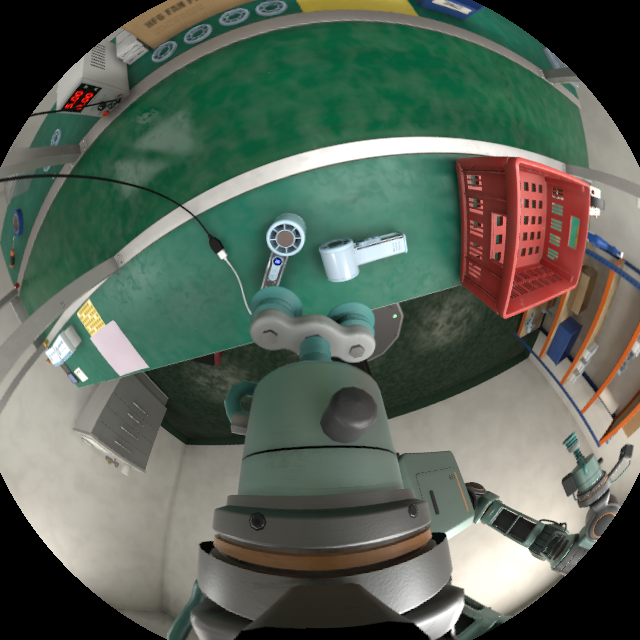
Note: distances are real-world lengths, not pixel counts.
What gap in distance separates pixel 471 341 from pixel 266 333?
211.5 cm

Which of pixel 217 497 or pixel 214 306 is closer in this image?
pixel 214 306

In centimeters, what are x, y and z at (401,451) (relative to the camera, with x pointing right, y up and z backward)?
(77.4, -124.9, -166.3)

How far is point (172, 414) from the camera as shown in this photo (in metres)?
1.99

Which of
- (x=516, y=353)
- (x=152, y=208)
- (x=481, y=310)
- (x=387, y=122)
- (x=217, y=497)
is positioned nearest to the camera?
(x=387, y=122)

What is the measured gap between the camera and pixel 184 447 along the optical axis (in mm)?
2191

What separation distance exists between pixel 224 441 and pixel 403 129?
3035 millimetres

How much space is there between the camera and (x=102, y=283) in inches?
14.16

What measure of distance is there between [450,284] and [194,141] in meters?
0.64

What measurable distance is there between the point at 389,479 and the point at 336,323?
0.08 metres

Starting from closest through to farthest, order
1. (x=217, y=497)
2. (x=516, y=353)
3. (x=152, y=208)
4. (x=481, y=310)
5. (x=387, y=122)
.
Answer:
(x=387, y=122) → (x=152, y=208) → (x=481, y=310) → (x=217, y=497) → (x=516, y=353)

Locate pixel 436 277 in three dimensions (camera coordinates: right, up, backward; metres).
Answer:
(0.272, 0.099, -0.442)

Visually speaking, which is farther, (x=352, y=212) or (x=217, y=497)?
(x=217, y=497)

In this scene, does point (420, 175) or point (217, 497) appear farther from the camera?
point (217, 497)

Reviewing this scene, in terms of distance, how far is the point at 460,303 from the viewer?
4.581ft

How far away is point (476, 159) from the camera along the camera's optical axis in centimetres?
22.8

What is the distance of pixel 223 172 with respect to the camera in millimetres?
292

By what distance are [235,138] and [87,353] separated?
95.4 centimetres

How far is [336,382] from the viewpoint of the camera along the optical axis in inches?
2.42

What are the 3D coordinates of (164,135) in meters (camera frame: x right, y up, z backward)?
(-0.300, 0.356, -0.220)

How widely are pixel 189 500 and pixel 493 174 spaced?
327.5 centimetres

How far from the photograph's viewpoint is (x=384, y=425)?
0.06m

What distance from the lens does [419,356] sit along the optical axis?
166.4 centimetres
